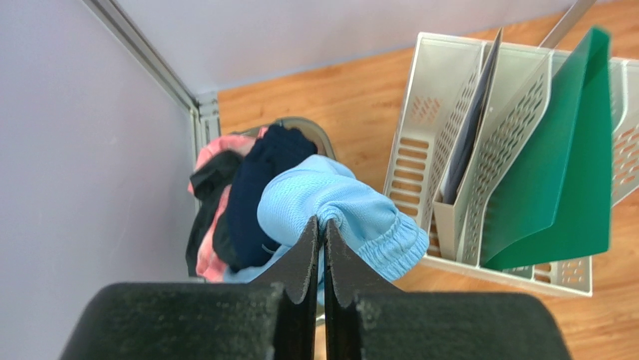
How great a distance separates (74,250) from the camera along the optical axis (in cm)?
37.0

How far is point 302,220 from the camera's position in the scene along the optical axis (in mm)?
159

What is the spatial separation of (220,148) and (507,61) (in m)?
0.46

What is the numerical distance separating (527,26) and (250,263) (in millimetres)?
795

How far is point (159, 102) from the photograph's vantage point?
0.65 m

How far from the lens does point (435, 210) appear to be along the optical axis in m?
0.34

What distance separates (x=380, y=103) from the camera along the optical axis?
71.0 cm

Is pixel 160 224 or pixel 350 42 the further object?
pixel 350 42

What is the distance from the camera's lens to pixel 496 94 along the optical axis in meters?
0.49

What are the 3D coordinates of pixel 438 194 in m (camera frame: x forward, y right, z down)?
(0.330, 0.117, 0.011)

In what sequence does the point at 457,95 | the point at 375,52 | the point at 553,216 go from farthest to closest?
the point at 375,52
the point at 457,95
the point at 553,216

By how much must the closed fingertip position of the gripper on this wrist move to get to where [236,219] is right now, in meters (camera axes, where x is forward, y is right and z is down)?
(0.337, -0.130, 0.035)

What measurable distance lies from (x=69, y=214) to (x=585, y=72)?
603mm

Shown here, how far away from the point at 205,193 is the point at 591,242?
52.1 cm

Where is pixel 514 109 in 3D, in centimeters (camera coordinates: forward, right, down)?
(46.7, 27.7, -10.7)

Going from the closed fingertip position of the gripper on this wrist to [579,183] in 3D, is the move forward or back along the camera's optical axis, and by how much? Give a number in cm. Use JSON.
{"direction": "forward", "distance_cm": 17.1}

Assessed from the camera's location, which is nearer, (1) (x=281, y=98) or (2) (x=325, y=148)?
(2) (x=325, y=148)

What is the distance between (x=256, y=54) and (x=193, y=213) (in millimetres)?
364

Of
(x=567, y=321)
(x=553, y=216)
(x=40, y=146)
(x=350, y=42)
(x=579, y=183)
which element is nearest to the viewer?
(x=553, y=216)

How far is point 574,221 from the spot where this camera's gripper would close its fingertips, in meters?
0.30

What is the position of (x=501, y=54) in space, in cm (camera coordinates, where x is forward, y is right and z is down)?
(42.0, 23.3, -16.8)

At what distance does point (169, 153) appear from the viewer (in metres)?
0.65

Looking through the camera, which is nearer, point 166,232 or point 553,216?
point 553,216

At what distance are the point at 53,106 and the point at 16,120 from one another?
2.32 inches

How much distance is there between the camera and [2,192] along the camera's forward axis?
30.7cm

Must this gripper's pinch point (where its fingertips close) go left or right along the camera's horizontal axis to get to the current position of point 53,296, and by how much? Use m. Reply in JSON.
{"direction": "left", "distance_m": 0.280}

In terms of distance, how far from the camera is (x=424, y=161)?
651 millimetres
